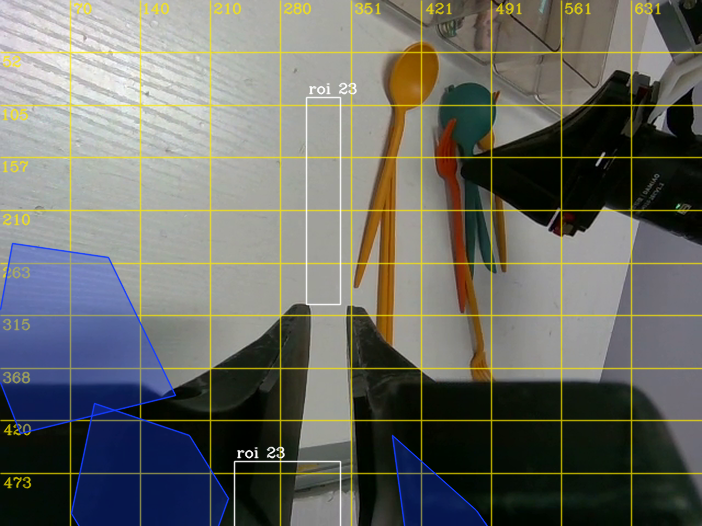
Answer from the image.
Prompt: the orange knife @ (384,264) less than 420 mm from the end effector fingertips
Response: yes

